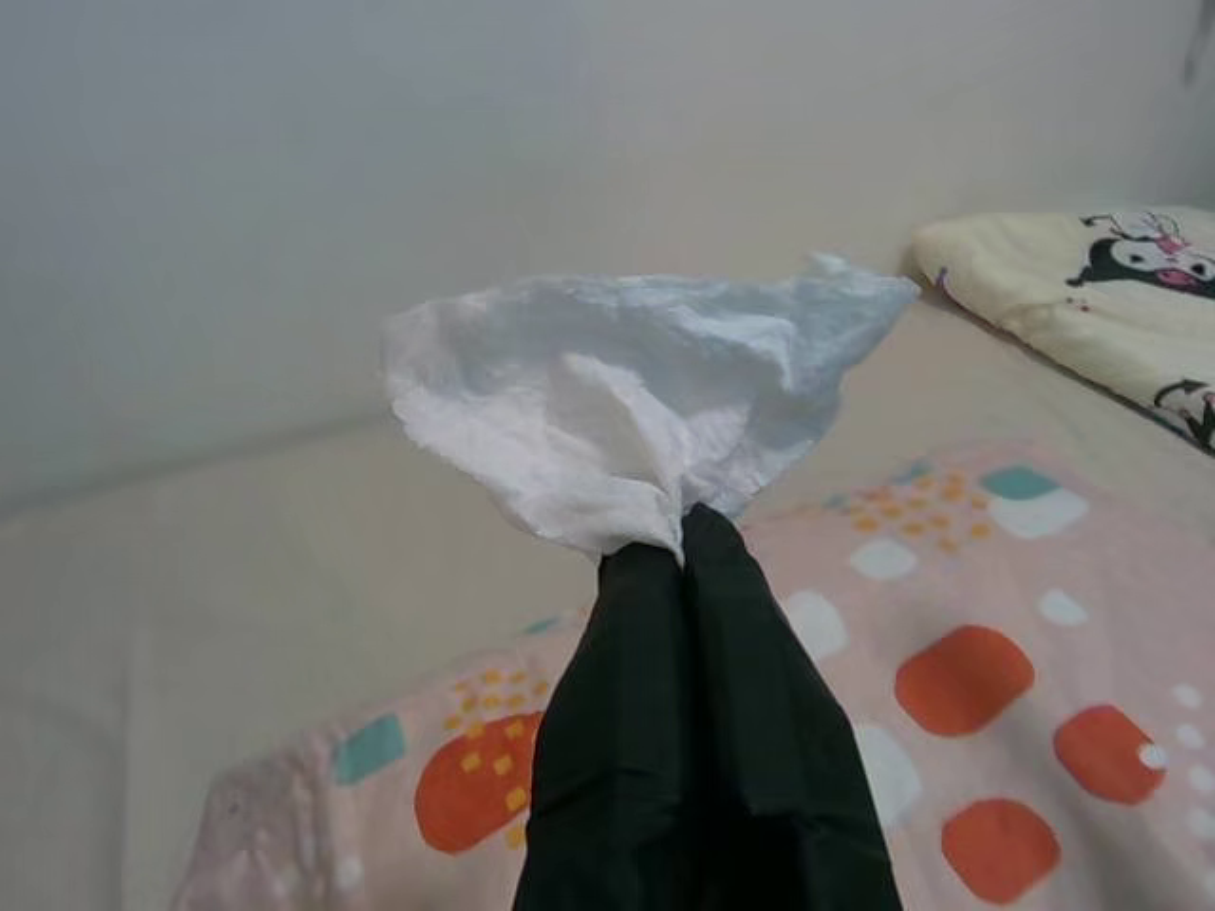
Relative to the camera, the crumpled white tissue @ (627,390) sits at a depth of 11.5 cm.
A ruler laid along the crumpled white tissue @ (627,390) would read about 6.6 cm.
